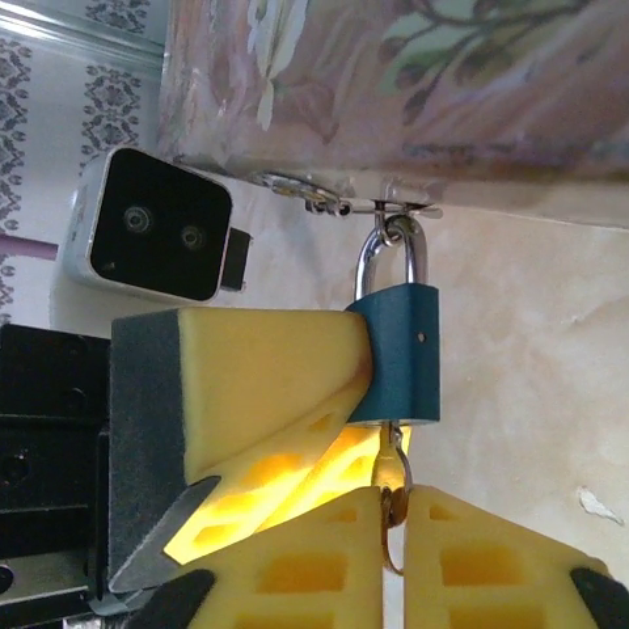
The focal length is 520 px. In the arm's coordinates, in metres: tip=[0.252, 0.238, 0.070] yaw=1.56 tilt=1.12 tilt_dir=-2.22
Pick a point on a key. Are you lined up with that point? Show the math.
Key: at (391, 459)
Spot straight below the gripper: (603, 479)
Error right in the image ≈ -0.004 m
Error up in the image ≈ 0.009 m
Image right, in the arm's axes = (cos(yaw), sin(yaw)) = (cos(1.56), sin(1.56)) = (0.011, 1.000)
Image up, in the arm's axes = (-sin(yaw), cos(yaw)) = (-1.000, 0.011)
Move = error right · image right + error up · image up = -0.004 · (0.011, 1.000) + 0.009 · (-1.000, 0.011) = (-0.009, -0.004) m
Goal = tip + move = (0.252, 0.238) + (-0.009, -0.004) = (0.243, 0.234) m
Distance to move = √((-0.009)² + (-0.004)²) = 0.010 m
Lined up (within 0.02 m)? 0.010 < 0.02, so yes
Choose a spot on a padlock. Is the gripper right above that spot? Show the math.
Padlock: at (399, 351)
Spot straight below the gripper: (603, 479)
Error right in the image ≈ 0.003 m
Error up in the image ≈ 0.029 m
Image right, in the arm's axes = (cos(yaw), sin(yaw)) = (cos(1.56), sin(1.56)) = (0.011, 1.000)
Image up, in the arm's axes = (-sin(yaw), cos(yaw)) = (-1.000, 0.011)
Move = error right · image right + error up · image up = 0.003 · (0.011, 1.000) + 0.029 · (-1.000, 0.011) = (-0.029, 0.003) m
Goal = tip + move = (0.252, 0.238) + (-0.029, 0.003) = (0.223, 0.241) m
Distance to move = √((-0.029)² + 0.003²) = 0.029 m
Lined up (within 0.02 m)? 0.029 ≥ 0.02, so no
